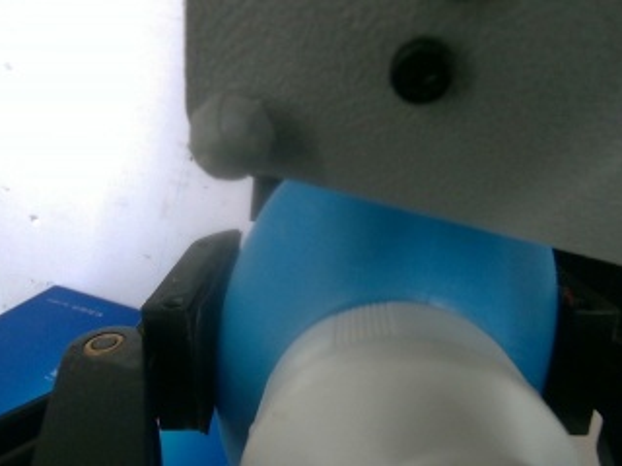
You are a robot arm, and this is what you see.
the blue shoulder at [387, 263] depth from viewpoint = 7.2 cm.
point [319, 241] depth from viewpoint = 7.6 cm.
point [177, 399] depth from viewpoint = 8.0 cm.
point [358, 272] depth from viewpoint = 7.2 cm.
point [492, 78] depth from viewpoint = 4.5 cm.
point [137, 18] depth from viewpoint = 31.6 cm.
